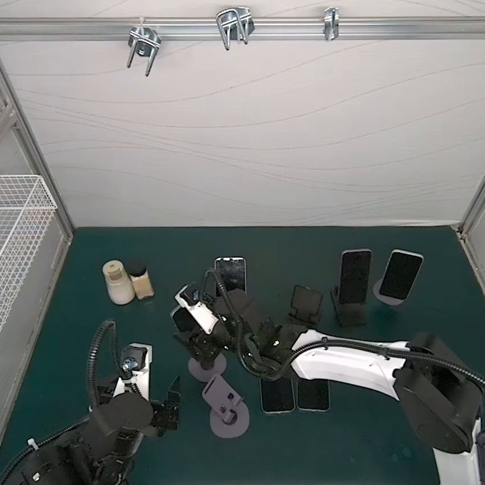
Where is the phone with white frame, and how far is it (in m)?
(401, 273), 0.964 m
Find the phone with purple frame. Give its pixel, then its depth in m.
(351, 260), 0.974 m
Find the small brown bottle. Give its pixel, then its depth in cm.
(140, 276), 101.5 cm
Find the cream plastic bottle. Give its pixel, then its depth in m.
(121, 292), 1.053 m
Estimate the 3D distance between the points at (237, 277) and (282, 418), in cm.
32.3
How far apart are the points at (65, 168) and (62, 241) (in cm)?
24.5
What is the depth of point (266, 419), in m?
0.886
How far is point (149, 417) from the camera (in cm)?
52.5
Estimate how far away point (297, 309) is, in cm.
99.6
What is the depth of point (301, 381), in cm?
63.5
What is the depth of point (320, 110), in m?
0.974
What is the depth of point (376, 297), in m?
1.092
